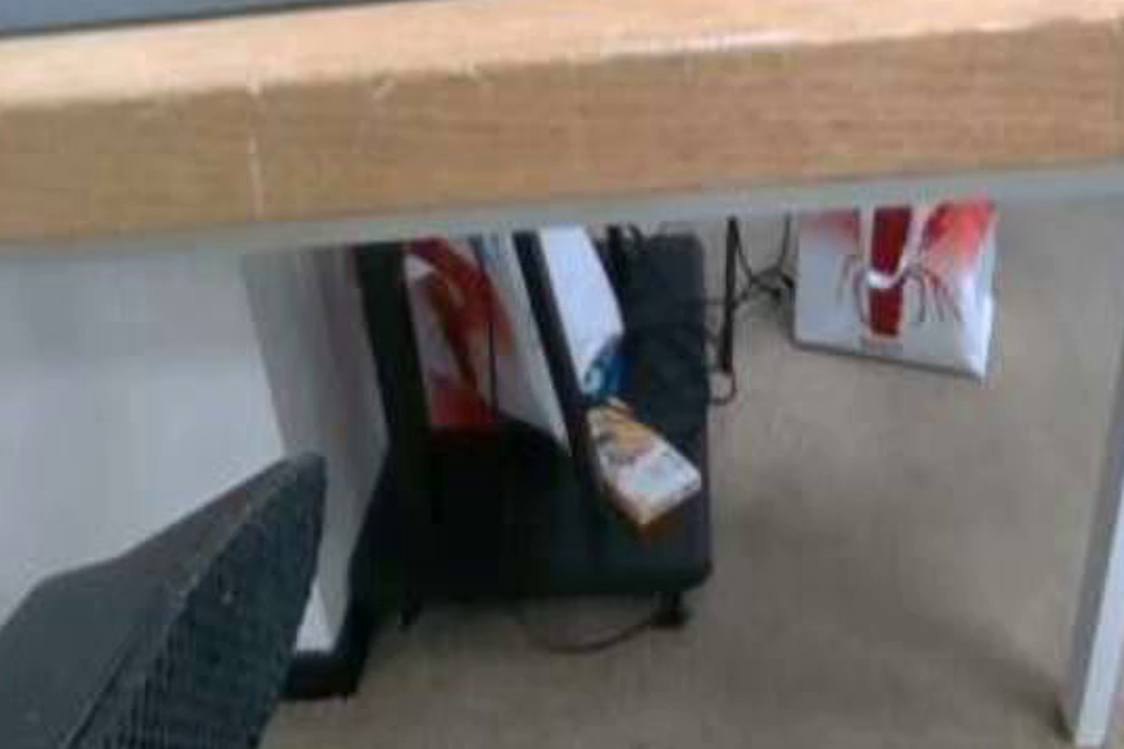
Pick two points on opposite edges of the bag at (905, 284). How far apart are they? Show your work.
Physical size ≈ 27.8 cm
Edge pixels: (798, 279), (991, 289)
Apparent size = √((991 − 798)² + (289 − 279)²) = 193 px
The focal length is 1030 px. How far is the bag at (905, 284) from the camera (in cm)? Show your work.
Distance = focal length × physical size ÷ apparent size = 1030 × 27.8 ÷ 193 = 148.4 cm
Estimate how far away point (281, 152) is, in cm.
18.6
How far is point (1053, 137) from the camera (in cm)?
18.0
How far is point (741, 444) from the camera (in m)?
1.43
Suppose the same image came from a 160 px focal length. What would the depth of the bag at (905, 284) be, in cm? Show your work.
Distance = focal length × physical size ÷ apparent size = 160 × 27.8 ÷ 193 = 23.0 cm
